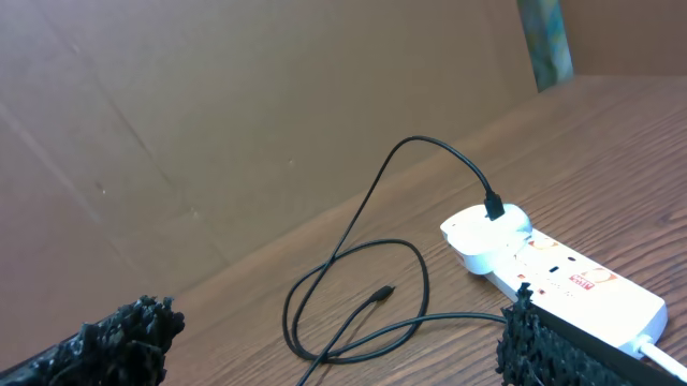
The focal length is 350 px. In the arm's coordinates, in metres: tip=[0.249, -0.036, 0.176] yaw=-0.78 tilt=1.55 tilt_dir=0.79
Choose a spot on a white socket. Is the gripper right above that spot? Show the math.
White socket: at (564, 270)
Spot straight below the gripper: below the image
Gap right in the image ≈ 0.111 m
Gap up in the image ≈ 0.148 m
Image right, in the arm's axes = (cos(yaw), sin(yaw)) = (cos(-0.78), sin(-0.78)) = (0.711, -0.703)
Image up, in the arm's axes = (-sin(yaw), cos(yaw)) = (0.703, 0.711)
Move = gap right * image right + gap up * image up = 0.111 * (0.711, -0.703) + 0.148 * (0.703, 0.711) = (0.183, 0.027) m
Target = tip + move = (0.249, -0.036) + (0.183, 0.027) = (0.432, -0.009) m
Distance to move = sqrt(0.183^2 + 0.027^2) = 0.185 m
Lined up (within 0.02 m)? 0.185 >= 0.02, so no
